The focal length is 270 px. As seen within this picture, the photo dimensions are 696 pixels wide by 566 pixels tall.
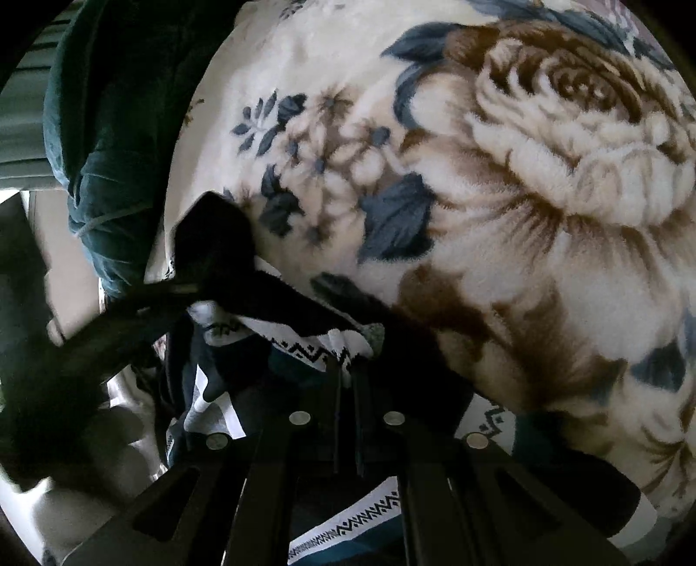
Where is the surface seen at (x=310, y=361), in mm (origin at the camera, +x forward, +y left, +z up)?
(131, 21, -35)

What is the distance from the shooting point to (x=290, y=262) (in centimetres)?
17.8

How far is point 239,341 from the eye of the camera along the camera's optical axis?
14.9cm

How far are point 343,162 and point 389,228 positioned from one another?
0.173 feet

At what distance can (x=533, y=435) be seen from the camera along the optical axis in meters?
0.094

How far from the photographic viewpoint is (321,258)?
164mm

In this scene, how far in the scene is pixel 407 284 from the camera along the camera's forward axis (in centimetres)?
13.5

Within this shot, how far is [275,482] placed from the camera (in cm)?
5.2

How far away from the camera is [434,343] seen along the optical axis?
12.7 cm

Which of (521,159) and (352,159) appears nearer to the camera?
(521,159)

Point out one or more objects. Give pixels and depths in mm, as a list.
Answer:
- garment [305, 344]: 129 mm

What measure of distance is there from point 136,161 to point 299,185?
8.87 inches

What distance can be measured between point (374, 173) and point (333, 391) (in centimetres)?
11.4

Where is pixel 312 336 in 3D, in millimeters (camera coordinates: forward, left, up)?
(127, 19, -22)

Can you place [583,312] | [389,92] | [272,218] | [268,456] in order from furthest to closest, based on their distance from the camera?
[272,218] > [389,92] > [583,312] > [268,456]

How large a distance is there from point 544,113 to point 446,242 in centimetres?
8.8

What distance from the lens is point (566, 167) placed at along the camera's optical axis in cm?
8.4

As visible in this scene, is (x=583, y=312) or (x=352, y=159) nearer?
(x=583, y=312)
